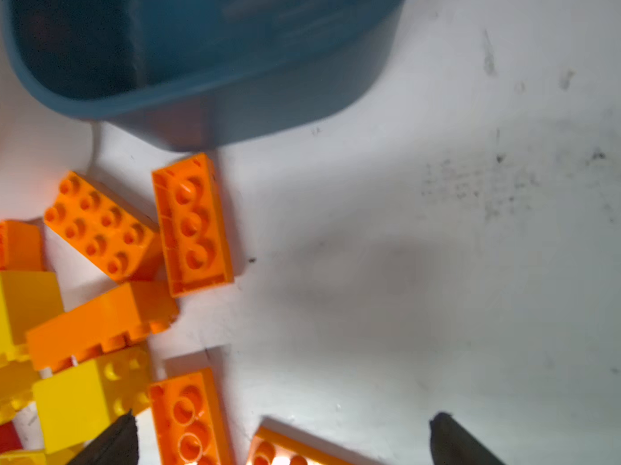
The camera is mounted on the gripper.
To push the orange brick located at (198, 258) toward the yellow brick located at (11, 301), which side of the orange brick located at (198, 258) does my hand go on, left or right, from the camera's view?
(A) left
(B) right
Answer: B
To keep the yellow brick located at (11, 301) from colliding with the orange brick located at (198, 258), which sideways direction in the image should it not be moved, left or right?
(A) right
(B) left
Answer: A
